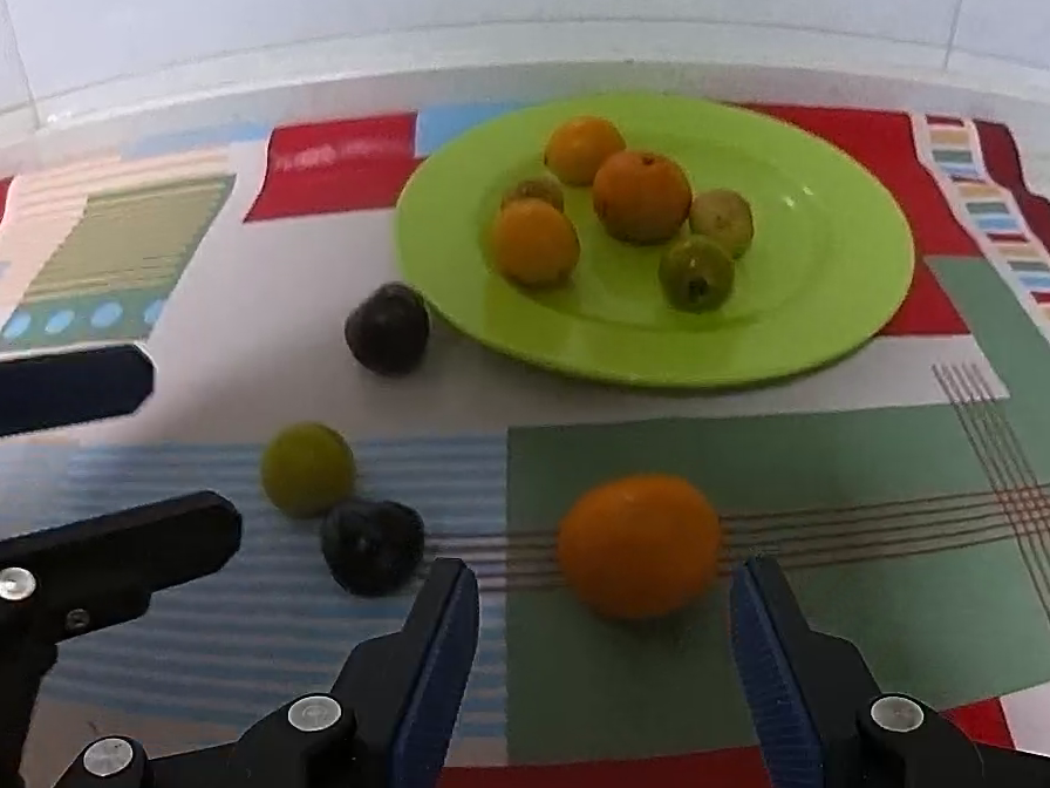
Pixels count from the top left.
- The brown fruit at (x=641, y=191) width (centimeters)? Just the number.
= 3.9
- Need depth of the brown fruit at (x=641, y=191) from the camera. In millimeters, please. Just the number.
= 279
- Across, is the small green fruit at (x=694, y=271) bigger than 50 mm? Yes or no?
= no
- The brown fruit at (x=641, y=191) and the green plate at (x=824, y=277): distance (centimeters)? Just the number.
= 7.9
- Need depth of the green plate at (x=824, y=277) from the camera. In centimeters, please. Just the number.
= 27.2
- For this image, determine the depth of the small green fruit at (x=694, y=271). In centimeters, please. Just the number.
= 25.1
